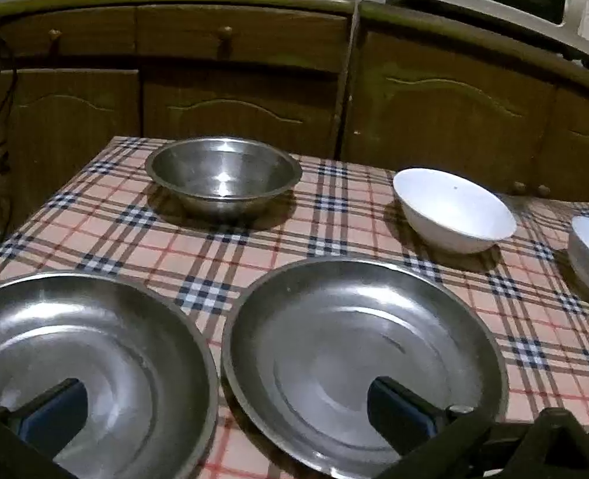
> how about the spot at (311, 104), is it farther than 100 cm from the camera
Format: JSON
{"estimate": false}
